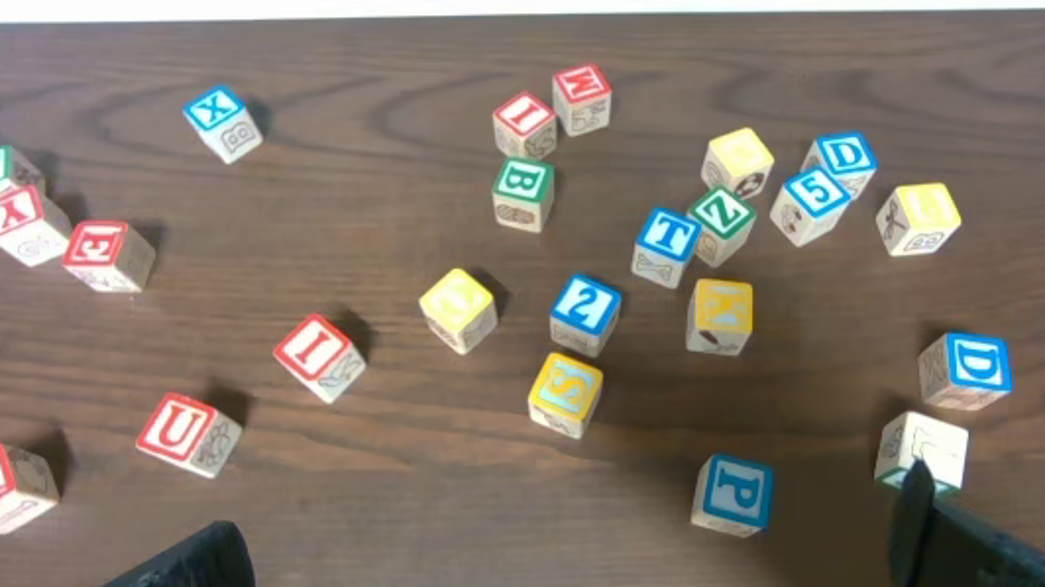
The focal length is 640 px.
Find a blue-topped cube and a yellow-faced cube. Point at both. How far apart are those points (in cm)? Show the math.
Blue-topped cube: pixel (735, 480), depth ≈ 30.0 cm
Yellow-faced cube: pixel (918, 216), depth ≈ 36.8 cm
Gap across the image ≈ 18.6 cm
Depth gap = 36.8 - 30.0 = 6.8 cm
Total distance = √(gap across the image² + depth gap²) = √(18.6² + 6.8²) = 19.8 cm
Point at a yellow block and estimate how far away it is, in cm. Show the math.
Location: (456, 301)
Edges: (436, 319), (476, 281)
Span in the image = √((476 - 436)² + (319 - 281)²) = 55 px
True span ≈ 3.0 cm
Distance from the camera = focal length · true span / span in the image = 640 · 3.0 / 55 = 34.9 cm
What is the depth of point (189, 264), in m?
0.39
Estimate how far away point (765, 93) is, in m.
0.45
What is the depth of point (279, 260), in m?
0.39
